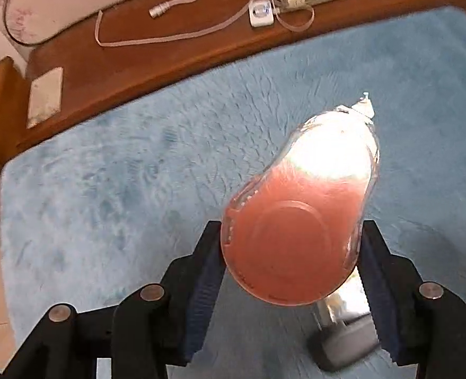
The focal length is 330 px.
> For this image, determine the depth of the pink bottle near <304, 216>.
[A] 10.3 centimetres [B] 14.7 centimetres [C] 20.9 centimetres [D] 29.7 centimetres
A
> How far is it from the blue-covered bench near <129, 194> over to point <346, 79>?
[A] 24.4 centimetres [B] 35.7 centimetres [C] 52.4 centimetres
A
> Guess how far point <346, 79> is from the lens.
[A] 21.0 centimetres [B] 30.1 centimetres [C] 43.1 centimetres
B
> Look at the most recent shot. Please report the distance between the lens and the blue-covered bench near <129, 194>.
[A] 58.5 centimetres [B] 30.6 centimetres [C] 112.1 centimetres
B
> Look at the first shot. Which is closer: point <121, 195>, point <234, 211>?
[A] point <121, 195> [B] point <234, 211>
B
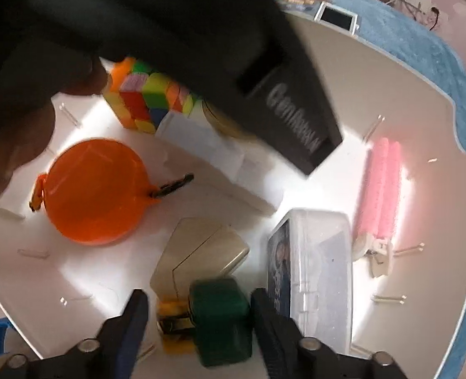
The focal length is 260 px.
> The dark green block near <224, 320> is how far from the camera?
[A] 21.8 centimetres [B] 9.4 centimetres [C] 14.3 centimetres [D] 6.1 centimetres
B
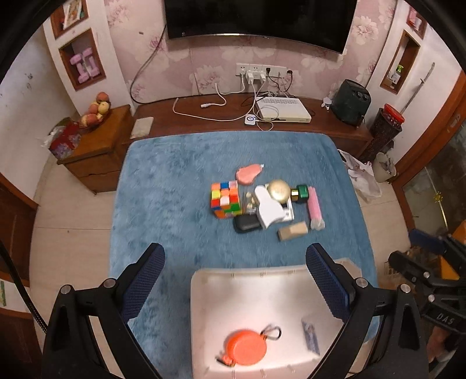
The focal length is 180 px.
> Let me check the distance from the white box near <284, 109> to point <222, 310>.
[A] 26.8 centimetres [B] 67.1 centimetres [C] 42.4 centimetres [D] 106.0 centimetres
D
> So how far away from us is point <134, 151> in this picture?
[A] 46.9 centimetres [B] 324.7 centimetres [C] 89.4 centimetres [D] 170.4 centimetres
A
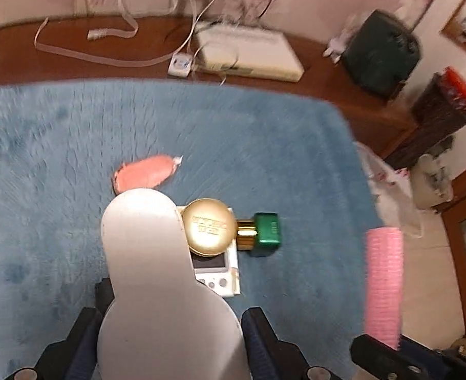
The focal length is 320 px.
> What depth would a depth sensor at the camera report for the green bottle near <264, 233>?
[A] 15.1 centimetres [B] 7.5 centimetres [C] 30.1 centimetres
C
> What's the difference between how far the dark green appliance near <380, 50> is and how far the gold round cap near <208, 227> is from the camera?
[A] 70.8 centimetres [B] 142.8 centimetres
A
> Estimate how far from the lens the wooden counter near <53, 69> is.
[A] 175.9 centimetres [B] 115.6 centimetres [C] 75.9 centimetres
C
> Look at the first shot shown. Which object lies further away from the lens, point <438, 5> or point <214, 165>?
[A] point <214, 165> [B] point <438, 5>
B
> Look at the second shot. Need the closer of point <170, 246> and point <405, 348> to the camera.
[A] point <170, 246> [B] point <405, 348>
B
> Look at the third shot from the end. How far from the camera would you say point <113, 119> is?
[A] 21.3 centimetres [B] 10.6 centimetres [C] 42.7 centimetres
A
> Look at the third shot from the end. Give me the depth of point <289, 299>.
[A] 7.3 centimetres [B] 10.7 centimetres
B
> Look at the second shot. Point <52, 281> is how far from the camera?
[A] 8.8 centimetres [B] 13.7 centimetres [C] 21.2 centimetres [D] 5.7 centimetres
B
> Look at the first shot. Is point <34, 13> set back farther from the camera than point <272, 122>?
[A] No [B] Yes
B
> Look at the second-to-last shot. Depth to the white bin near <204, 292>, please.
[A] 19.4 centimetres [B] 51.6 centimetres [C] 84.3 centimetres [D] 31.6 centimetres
D
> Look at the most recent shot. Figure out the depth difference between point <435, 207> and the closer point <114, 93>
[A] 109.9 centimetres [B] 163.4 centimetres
A
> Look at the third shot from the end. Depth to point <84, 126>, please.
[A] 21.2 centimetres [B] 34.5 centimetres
A
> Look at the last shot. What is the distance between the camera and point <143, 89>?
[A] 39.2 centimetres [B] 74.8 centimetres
A
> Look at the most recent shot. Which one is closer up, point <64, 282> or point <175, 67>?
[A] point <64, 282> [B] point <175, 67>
A
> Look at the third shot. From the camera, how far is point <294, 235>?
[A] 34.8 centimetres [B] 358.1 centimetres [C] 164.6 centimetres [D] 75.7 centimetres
A
